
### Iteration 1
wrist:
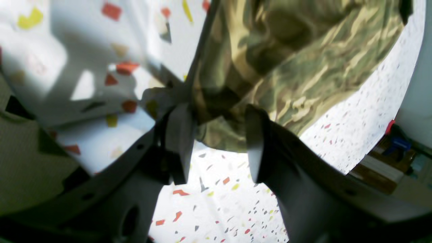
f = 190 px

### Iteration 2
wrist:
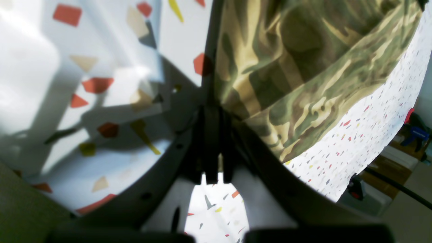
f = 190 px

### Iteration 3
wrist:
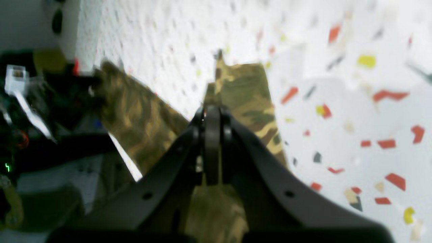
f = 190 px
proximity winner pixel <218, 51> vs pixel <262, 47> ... pixel <262, 47>
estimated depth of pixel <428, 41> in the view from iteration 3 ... 11.6 cm
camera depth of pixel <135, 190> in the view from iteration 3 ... 6.0 cm
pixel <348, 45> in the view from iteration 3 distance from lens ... 14.6 cm
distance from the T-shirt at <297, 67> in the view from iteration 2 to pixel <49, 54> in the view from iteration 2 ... 14.7 cm
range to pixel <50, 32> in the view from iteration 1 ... 8.4 cm
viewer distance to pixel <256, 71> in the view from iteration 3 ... 19.7 cm
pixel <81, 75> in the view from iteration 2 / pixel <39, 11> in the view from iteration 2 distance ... 2.5 cm
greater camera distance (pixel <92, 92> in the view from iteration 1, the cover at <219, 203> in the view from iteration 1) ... the cover at <219, 203> in the view from iteration 1
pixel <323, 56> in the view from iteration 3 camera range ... 15.8 cm
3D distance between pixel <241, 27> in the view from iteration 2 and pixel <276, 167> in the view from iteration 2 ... 8.1 cm
